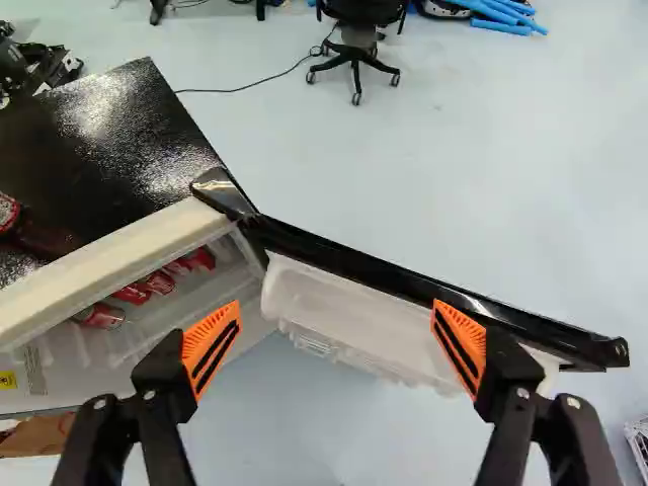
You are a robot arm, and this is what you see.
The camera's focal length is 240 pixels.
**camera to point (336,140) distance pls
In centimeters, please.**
149.7 cm

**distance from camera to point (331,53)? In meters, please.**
1.874 m

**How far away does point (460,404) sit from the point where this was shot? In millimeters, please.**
904 mm

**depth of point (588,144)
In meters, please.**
1.596 m

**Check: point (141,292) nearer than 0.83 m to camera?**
yep

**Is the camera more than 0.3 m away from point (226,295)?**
yep

